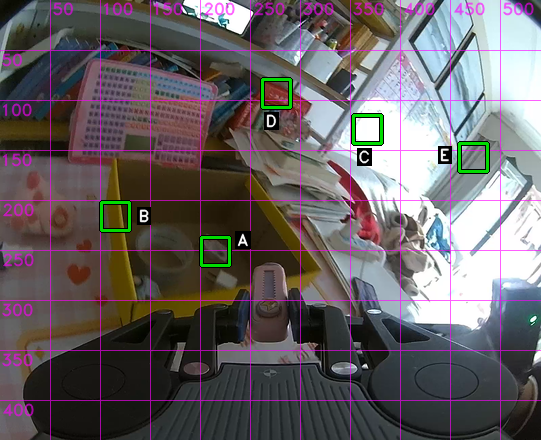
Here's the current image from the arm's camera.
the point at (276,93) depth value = 674 mm
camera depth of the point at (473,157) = 2626 mm
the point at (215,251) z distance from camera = 403 mm
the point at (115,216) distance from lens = 236 mm
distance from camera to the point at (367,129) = 1309 mm
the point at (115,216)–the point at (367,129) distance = 1423 mm
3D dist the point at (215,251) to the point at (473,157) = 3872 mm
